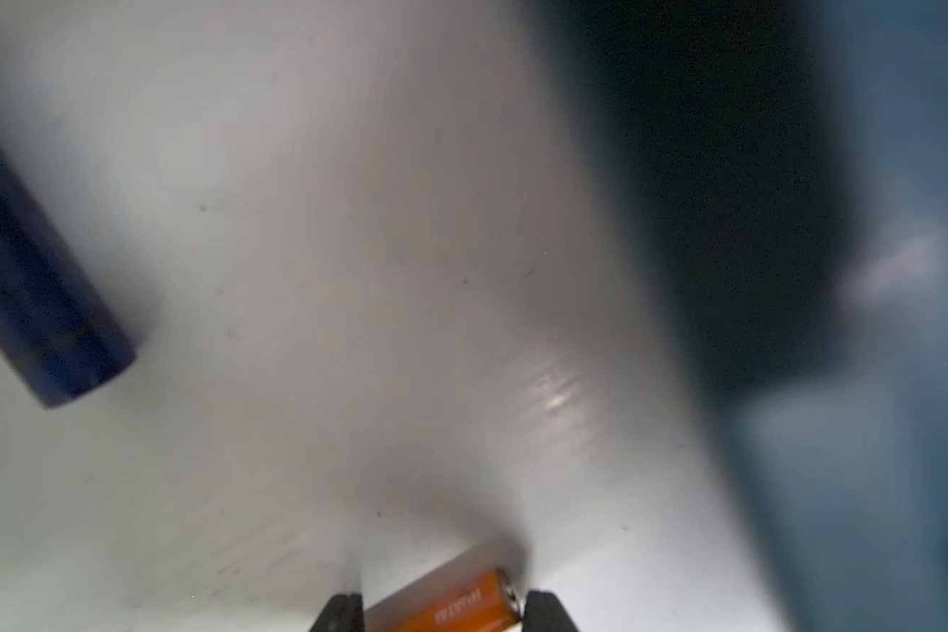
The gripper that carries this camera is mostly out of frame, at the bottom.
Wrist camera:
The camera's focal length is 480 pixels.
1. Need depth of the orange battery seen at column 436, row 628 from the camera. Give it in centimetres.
9.6 centimetres.
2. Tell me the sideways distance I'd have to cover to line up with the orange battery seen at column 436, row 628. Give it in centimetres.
0.3 centimetres left.
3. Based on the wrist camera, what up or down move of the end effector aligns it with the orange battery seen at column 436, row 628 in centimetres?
0.3 centimetres down.
